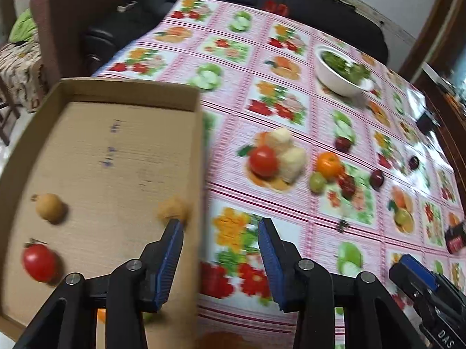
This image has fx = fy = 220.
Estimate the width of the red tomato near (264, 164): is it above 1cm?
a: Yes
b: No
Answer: a
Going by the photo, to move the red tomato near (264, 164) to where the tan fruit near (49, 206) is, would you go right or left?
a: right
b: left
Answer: b
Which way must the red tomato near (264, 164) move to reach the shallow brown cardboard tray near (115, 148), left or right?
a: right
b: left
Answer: b
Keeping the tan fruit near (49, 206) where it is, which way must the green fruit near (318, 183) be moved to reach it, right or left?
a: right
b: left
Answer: b
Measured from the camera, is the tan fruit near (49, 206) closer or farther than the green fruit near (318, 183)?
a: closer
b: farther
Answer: a
